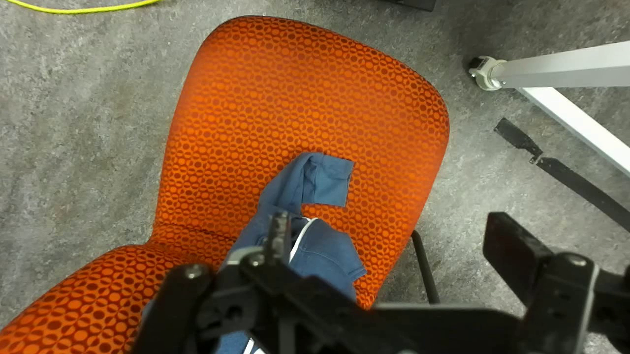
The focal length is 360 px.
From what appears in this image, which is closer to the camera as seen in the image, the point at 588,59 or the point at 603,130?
the point at 588,59

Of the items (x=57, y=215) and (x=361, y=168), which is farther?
(x=57, y=215)

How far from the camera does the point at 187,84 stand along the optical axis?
2.251 feet

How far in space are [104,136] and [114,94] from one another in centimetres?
14.4

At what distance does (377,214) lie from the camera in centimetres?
67.7

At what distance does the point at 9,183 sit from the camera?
1.241 metres

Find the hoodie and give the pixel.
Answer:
[327,251]

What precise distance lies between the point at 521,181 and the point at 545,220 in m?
0.161

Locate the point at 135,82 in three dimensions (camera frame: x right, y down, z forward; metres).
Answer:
(-0.578, -0.304, 1.147)

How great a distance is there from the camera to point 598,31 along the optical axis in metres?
1.114

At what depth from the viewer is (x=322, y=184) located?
687 millimetres

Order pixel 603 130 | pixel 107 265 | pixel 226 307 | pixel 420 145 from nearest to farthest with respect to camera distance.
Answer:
1. pixel 226 307
2. pixel 107 265
3. pixel 420 145
4. pixel 603 130

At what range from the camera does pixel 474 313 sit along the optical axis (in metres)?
0.094

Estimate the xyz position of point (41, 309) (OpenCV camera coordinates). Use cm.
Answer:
(-30.4, 14.4, 39.8)

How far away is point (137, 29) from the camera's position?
1109mm

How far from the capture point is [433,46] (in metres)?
1.110

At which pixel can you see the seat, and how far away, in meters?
(296, 93), 0.663 meters

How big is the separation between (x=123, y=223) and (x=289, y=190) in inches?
34.03

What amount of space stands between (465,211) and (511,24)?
1.965ft
